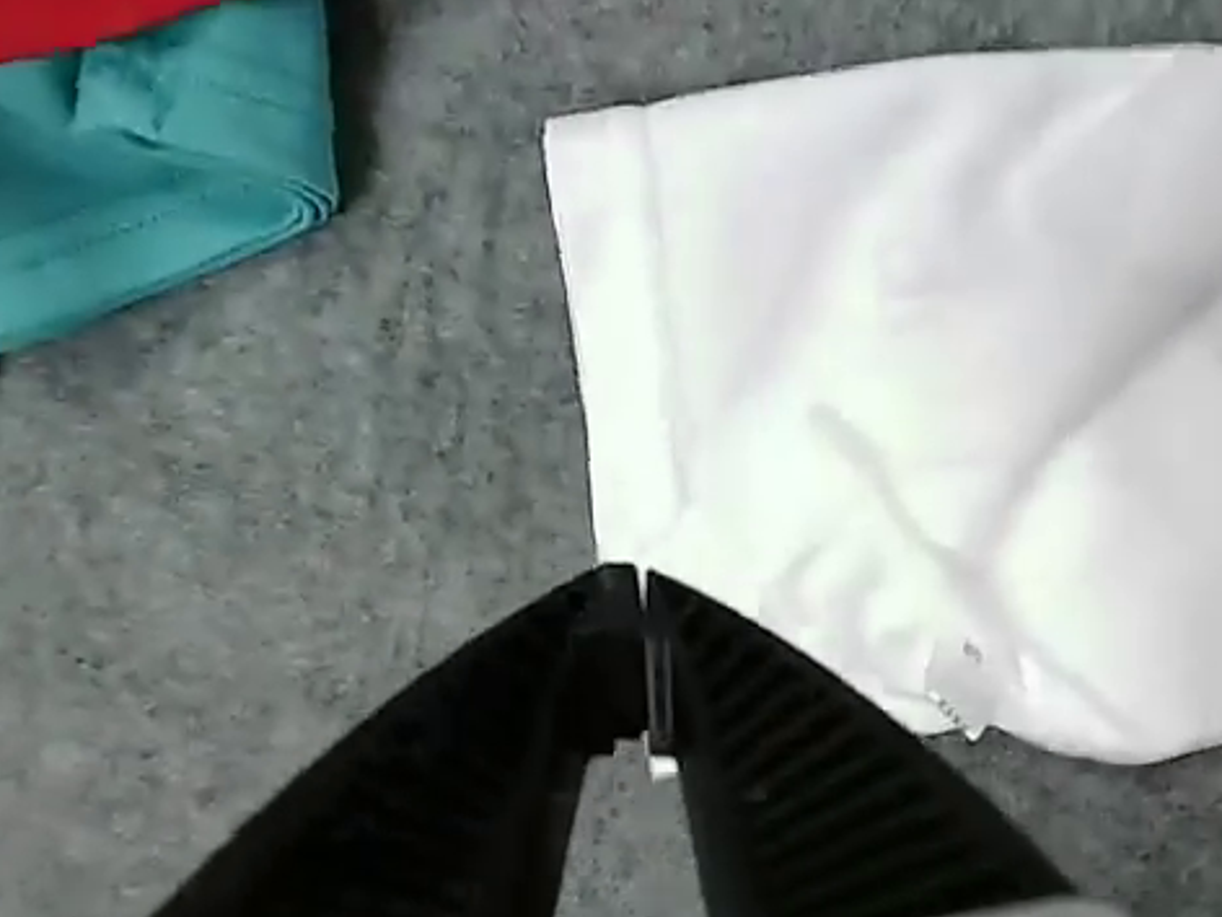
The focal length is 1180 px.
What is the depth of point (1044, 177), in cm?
23.9
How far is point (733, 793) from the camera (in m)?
0.09
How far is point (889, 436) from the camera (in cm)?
24.6
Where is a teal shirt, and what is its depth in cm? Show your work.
Position in the image: (76, 185)
Opposite edges: (89, 51), (143, 297)
Size in the image = sqrt((143 - 89)^2 + (297 - 51)^2) = 252 px
Physical size: about 4.7 cm
Depth = focal length * physical size / size in the image = 1180 * 4.7 / 252 = 22.0 cm
